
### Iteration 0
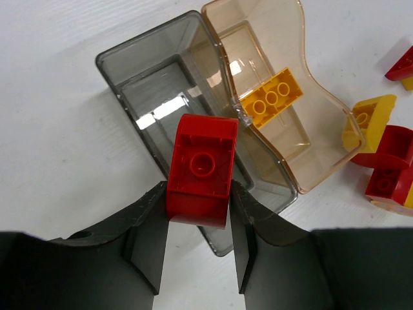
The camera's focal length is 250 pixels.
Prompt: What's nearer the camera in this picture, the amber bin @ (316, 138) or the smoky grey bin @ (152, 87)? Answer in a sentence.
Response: Of the amber bin @ (316, 138) and the smoky grey bin @ (152, 87), the shallower in depth is the smoky grey bin.

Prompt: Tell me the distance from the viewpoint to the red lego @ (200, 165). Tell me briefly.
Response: The depth at the red lego @ (200, 165) is 13.3 cm.

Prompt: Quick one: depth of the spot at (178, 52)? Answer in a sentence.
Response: The distance from the camera to the spot at (178, 52) is 22.7 cm.

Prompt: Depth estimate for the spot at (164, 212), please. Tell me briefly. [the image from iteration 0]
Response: The depth of the spot at (164, 212) is 12.5 cm.

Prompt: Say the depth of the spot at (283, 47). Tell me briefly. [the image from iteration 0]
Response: The spot at (283, 47) sits 26.6 cm from the camera.


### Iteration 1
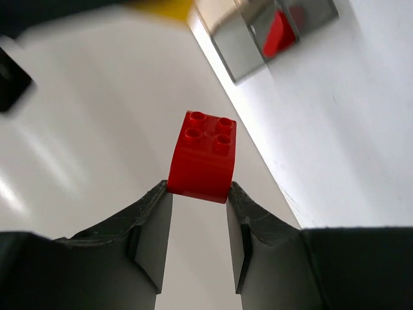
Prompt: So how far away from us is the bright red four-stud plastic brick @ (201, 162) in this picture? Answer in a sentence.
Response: Along the camera's viewing axis, the bright red four-stud plastic brick @ (201, 162) is 12.6 cm out.


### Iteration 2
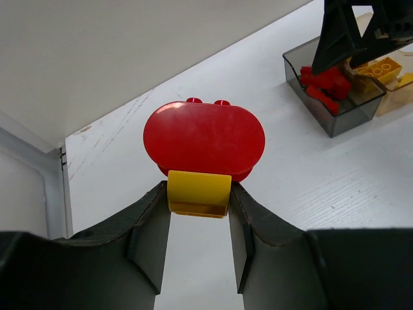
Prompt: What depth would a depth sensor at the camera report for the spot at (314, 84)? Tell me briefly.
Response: The spot at (314, 84) sits 42.3 cm from the camera.

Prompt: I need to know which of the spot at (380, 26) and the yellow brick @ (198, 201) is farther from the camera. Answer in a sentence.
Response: Of the spot at (380, 26) and the yellow brick @ (198, 201), the one farther from the camera is the spot at (380, 26).

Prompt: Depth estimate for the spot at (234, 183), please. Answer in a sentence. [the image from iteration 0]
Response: In camera coordinates, the spot at (234, 183) has a depth of 13.6 cm.

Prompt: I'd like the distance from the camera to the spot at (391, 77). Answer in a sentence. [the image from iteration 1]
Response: The range from the camera to the spot at (391, 77) is 25.1 cm.

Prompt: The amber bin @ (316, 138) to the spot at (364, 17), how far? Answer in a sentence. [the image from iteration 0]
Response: A straight line from the amber bin @ (316, 138) to the spot at (364, 17) would be 16.0 cm long.

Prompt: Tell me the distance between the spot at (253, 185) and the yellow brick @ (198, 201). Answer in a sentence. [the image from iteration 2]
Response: distance from the spot at (253, 185) to the yellow brick @ (198, 201) is roughly 29.0 cm

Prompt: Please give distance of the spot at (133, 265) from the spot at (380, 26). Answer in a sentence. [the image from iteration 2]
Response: The spot at (380, 26) lies at a distance from the spot at (133, 265) of about 34.4 cm.

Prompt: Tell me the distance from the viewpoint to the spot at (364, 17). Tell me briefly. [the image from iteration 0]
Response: The depth at the spot at (364, 17) is 29.6 cm.

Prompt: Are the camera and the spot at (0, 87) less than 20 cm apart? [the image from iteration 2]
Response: no

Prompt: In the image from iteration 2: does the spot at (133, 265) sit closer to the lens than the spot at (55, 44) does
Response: yes

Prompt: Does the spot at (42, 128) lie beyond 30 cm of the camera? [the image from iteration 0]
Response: no

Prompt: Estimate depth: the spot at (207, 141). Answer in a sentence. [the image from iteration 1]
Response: Along the camera's viewing axis, the spot at (207, 141) is 13.7 cm out.

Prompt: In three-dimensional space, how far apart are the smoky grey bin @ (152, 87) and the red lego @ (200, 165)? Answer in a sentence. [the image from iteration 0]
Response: The distance of the smoky grey bin @ (152, 87) from the red lego @ (200, 165) is about 12.5 cm.

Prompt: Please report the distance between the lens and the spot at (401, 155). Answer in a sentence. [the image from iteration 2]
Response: The spot at (401, 155) appears at a camera distance of 36.1 cm.

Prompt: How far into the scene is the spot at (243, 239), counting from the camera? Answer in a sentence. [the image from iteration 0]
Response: Along the camera's viewing axis, the spot at (243, 239) is 7.9 cm out.

